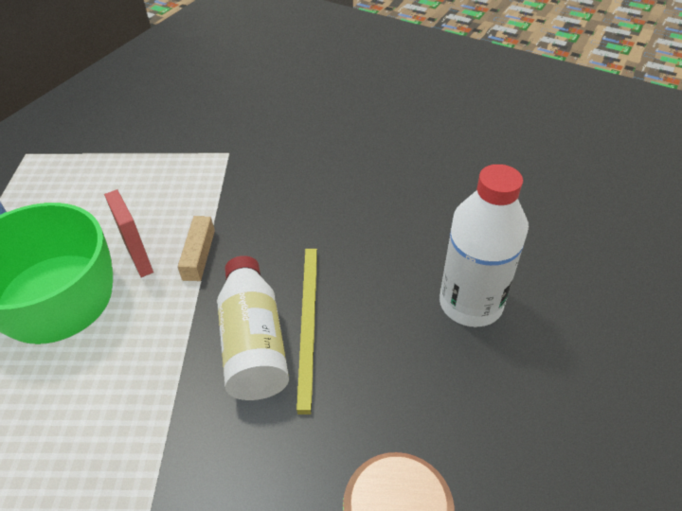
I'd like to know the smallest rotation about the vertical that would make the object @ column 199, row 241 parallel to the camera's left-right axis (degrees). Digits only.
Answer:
87
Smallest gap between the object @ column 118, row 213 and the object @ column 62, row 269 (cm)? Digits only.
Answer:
1.3
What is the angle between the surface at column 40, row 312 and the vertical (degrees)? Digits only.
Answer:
2
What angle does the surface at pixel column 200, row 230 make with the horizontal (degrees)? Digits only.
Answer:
1
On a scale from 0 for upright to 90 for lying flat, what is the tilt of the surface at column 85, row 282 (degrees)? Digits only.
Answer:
1
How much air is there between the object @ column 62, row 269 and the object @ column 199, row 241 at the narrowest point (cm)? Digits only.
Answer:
5.5
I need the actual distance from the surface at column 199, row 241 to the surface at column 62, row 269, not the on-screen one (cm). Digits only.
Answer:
12.9
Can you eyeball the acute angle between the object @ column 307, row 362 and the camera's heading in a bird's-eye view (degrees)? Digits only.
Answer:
1
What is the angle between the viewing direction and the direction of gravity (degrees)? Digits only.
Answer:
42
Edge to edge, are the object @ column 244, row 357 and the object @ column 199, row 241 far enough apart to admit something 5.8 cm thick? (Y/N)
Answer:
N
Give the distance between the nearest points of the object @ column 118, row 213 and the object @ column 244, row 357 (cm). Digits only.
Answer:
7.4
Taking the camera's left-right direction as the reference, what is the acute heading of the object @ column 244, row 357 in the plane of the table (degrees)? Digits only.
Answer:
78
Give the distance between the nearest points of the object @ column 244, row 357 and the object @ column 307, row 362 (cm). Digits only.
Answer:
1.0
